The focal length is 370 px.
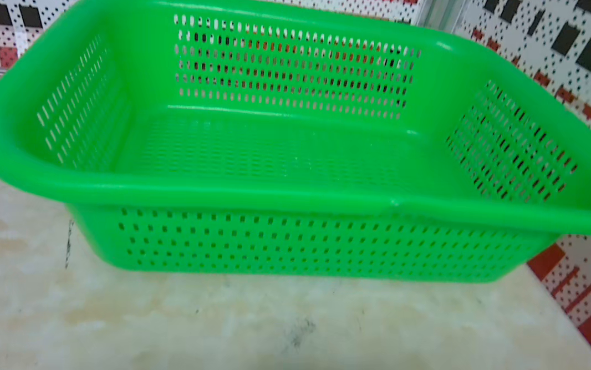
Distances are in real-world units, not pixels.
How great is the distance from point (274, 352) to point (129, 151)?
203 mm

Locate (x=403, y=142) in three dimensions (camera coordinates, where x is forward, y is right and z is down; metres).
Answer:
(0.408, 0.114, -0.041)

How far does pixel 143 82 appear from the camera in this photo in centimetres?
35.0

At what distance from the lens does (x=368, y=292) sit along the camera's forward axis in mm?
257

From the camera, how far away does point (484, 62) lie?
0.36 metres

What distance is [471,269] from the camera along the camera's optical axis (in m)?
0.25

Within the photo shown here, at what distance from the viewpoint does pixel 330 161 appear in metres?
0.36

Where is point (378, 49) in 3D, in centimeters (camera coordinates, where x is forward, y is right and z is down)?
(38.4, 8.1, -12.3)

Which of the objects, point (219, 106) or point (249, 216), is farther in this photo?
point (219, 106)

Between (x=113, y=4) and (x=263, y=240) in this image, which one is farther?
(x=113, y=4)

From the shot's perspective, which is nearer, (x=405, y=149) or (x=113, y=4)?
(x=113, y=4)

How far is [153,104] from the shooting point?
0.36 m

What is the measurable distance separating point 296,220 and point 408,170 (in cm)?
20.8

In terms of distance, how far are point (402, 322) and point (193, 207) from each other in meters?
0.16

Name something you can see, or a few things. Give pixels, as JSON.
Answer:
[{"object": "green mesh basket", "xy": [317, 190]}]

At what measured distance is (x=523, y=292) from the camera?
0.28 meters

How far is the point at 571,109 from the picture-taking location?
1.134ft

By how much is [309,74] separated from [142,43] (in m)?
0.16
